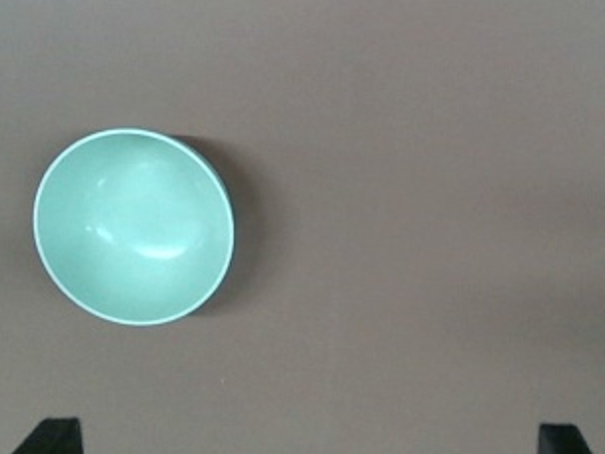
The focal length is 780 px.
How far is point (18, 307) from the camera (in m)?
0.585
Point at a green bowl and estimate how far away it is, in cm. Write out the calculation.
Position in the image: (134, 221)
Endpoints: (34, 227), (232, 227)
Size in the image = 232 − 34 = 198 px
Physical size ≈ 13.4 cm
Distance = focal length × physical size / size in the image = 780 × 13.4 / 198 = 52.8 cm
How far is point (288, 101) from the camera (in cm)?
54.4
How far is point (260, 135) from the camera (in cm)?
55.0
